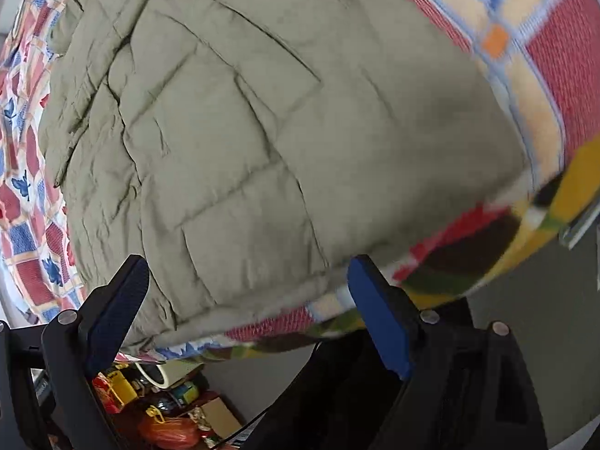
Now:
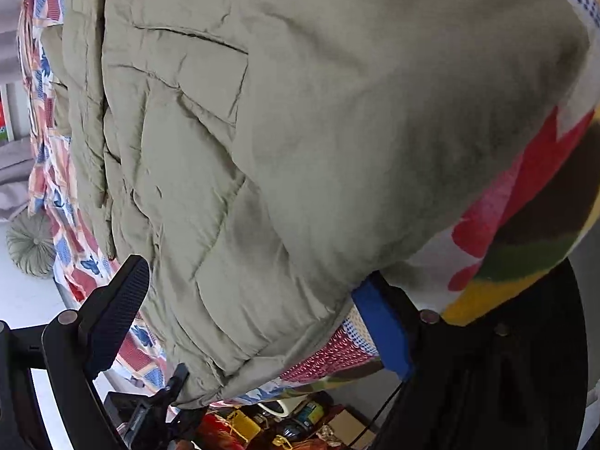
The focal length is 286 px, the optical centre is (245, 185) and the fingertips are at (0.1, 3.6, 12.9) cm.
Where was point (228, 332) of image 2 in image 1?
[207, 279]
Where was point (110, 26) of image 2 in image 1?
out of view
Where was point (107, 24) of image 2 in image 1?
out of view
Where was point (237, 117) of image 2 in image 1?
[290, 119]
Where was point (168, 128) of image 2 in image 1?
[210, 95]
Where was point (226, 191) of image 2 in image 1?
[257, 166]
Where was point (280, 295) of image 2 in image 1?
[290, 254]
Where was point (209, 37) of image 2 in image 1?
[287, 47]
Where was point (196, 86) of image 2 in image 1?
[258, 77]
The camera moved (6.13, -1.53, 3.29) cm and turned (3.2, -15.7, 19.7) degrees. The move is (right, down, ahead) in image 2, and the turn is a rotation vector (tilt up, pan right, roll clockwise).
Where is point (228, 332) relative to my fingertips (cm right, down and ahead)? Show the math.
In image 1: (207, 279)
Lens distortion: noticeable, but triangulation still works here
Without the rotation = (207, 279) rotated by (-3.2, 15.7, -19.7) degrees = (323, 293)
Disparity in x = 323 − 228 = 95 px
Pixels from centre = 323 − 245 = 78 px
Depth = (focal length × move right − pixels from centre × move ahead) ÷ disparity = (286 × 6.13 − 78 × 3.29) ÷ 95 = (1753.18 − 256.62) ÷ 95 = 1496.56 ÷ 95 = 15.8 cm
Right of the camera ≈ -1.1 cm
Down from the camera ≈ 9.0 cm
Offset = (right, down, depth) − fingertips = (-1.1, 9.0, 15.8) − (0.1, 3.6, 12.9) = (-1.2, 5.4, 2.9) cm
Between the fingers? no
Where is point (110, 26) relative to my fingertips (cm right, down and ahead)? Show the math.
In image 1: out of view, so can't triangulate
Depth by eye ≈ 22.0 cm
Right of the camera ≈ -13.0 cm
Down from the camera ≈ -15.2 cm
Offset = (right, down, depth) − fingertips = (-13.0, -15.2, 22.0) − (0.1, 3.6, 12.9) = (-13.1, -18.8, 9.1) cm
Between the fingers? no
